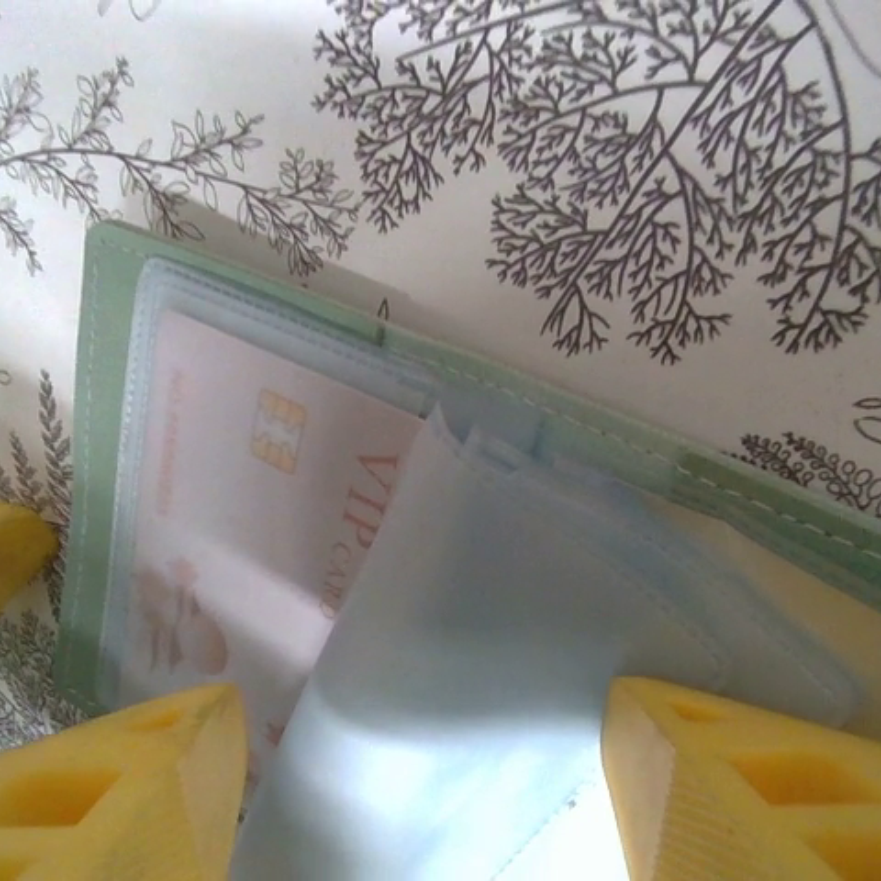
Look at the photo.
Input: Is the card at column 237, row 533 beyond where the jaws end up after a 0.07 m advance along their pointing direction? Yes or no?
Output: No.
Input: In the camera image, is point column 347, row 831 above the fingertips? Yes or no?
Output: No.
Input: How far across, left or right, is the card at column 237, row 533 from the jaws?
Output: Just about 0.030 m left.
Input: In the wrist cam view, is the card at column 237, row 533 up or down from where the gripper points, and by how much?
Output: That's 0.008 m up, gripper frame.
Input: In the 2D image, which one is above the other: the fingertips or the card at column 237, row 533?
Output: The card at column 237, row 533 appears above the fingertips in the 2D image.
